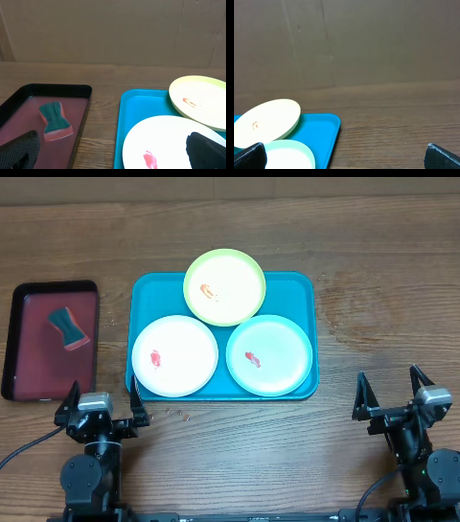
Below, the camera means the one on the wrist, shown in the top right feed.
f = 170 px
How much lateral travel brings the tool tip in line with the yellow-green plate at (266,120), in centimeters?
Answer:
Left by 22.6 cm
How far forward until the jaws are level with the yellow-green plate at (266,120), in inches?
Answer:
Approximately 12.7 in
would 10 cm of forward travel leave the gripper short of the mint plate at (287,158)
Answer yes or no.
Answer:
Yes
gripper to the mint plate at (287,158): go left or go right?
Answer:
Left
